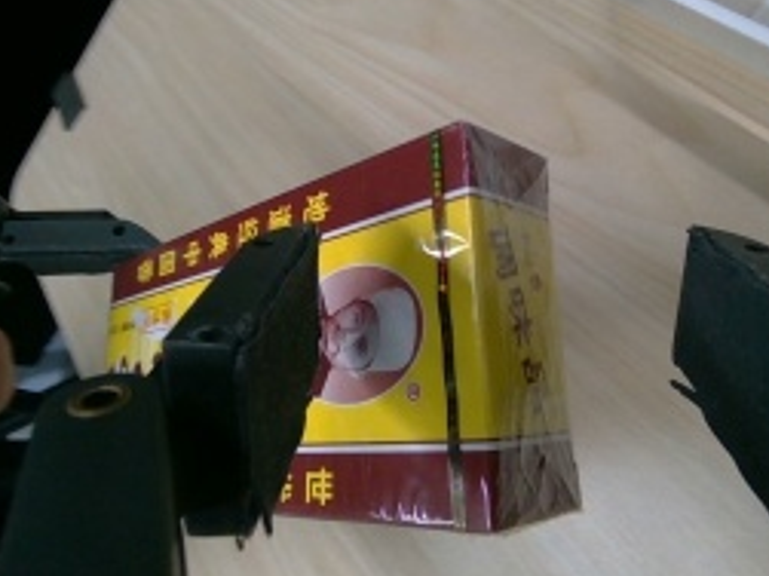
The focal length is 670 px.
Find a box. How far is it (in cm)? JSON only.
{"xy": [436, 430], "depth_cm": 10.3}
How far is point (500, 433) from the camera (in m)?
0.10
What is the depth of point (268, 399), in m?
0.07
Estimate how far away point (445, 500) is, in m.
0.10
